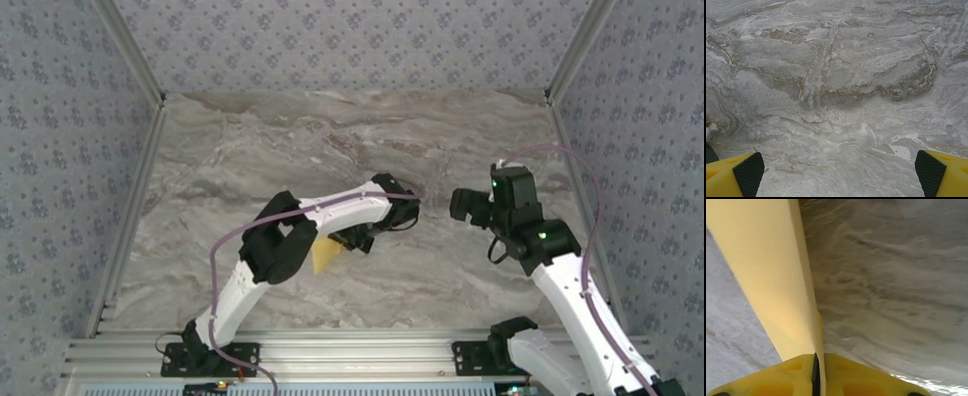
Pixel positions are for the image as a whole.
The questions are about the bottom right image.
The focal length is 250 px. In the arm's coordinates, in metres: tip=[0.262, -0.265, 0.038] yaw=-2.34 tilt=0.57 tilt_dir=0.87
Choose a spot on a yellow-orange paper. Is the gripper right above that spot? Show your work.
Yellow-orange paper: at (750, 225)
Spot straight below the gripper: (847, 331)
Error right in the image ≈ -0.051 m
Error up in the image ≈ 0.038 m
Image right, in the arm's axes = (cos(yaw), sin(yaw)) = (cos(-2.34), sin(-2.34)) = (-0.696, -0.718)
Image up, in the arm's axes = (-sin(yaw), cos(yaw)) = (0.718, -0.696)
Move = error right · image right + error up · image up = -0.051 · (-0.696, -0.718) + 0.038 · (0.718, -0.696) = (0.063, 0.010) m
New position = tip + move = (0.262, -0.265) + (0.063, 0.010) = (0.325, -0.255) m
Length of the move = √(0.063² + 0.010²) = 0.064 m
Lined up (within 0.02 m)? 0.064 ≥ 0.02, so no
